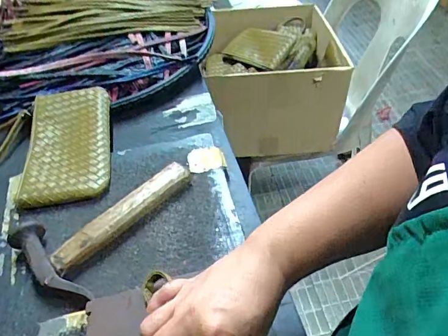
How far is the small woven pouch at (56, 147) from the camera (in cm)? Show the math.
Endpoints: (62, 92), (62, 203)
True size ≈ 15.1 cm
Size in the image = 203 - 92 = 111 px
Focal length ≈ 400 px
Depth = focal length × true size / size in the image = 400 × 15.1 / 111 = 54.4 cm
